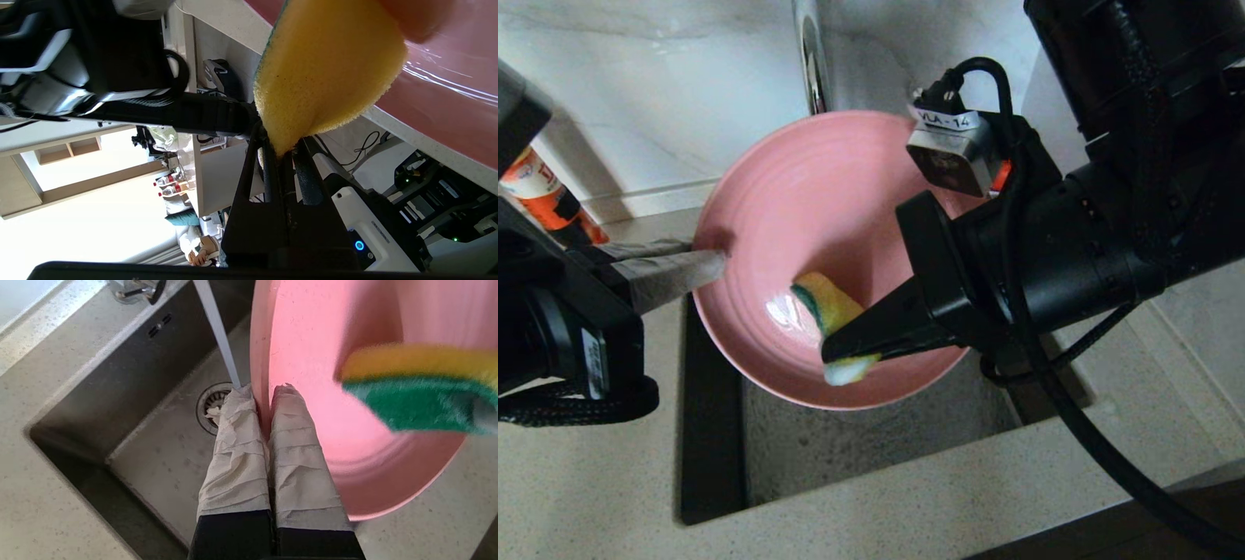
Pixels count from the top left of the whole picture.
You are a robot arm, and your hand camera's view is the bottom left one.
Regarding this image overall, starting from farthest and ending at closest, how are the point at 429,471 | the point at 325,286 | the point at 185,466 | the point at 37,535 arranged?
the point at 185,466 → the point at 37,535 → the point at 429,471 → the point at 325,286

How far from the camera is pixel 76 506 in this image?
1.215 ft

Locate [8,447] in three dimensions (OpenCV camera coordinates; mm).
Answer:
(-300, 34, 391)

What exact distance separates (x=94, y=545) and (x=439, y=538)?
37.1cm

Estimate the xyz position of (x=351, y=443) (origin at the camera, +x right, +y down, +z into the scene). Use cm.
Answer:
(6.3, 1.4, 21.0)

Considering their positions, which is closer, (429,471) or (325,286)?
(325,286)

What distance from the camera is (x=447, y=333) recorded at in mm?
235

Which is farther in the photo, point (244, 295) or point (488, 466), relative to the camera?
point (244, 295)

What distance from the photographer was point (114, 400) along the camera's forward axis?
0.510 metres

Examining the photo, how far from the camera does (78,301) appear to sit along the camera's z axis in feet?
1.501

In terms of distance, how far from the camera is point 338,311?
17.1 cm

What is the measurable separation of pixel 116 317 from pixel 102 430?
183mm

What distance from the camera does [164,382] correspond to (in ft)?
1.923

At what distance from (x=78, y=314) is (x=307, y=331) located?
1.391 ft

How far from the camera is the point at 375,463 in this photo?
22.3 cm

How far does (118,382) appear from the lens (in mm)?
496

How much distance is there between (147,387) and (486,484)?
0.487 meters
